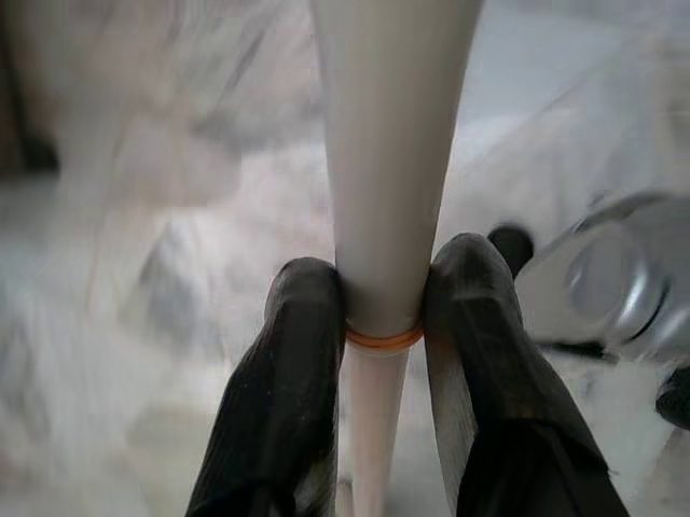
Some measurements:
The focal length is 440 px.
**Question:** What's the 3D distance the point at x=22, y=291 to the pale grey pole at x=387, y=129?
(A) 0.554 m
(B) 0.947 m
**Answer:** (B)

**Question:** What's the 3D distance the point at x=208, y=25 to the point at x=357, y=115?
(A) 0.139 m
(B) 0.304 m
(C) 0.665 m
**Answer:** (C)

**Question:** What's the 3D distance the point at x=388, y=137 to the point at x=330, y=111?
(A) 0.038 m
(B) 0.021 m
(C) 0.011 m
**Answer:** (C)

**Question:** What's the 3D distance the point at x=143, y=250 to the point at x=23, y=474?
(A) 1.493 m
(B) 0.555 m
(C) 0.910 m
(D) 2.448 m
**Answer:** (B)

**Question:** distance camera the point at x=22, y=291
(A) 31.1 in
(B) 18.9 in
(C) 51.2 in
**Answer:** (A)

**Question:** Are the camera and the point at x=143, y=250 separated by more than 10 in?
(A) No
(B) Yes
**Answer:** (B)

